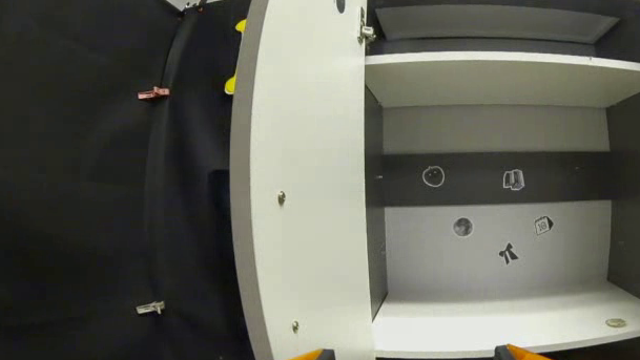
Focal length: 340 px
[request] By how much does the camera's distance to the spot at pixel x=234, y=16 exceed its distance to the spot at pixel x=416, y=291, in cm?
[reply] 38.9 cm.
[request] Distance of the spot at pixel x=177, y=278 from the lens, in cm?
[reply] 96.5 cm.
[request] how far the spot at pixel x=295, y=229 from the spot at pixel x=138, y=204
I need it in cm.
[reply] 88.6 cm.
